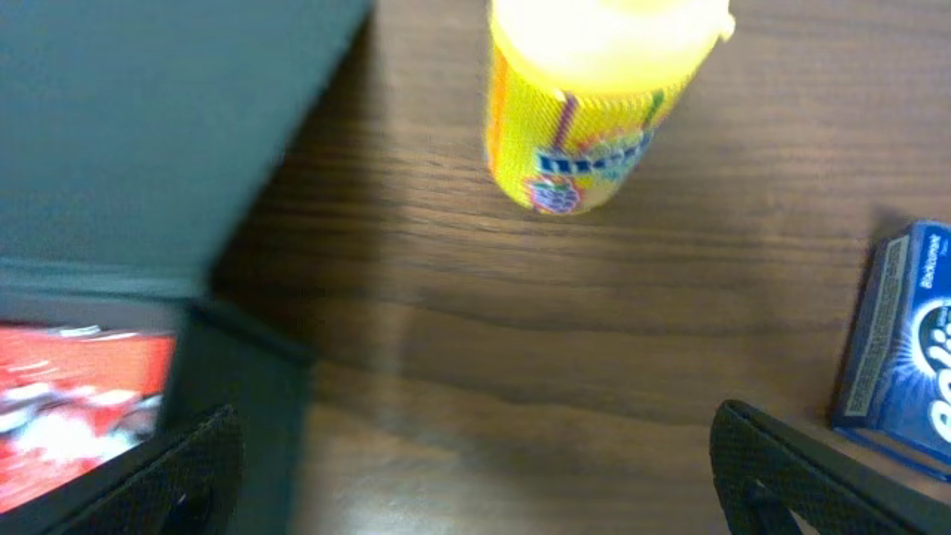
camera range to the Oreo pack located at x=893, y=401 = 147 mm
the Oreo pack located at x=893, y=401 left or right of hand = Right
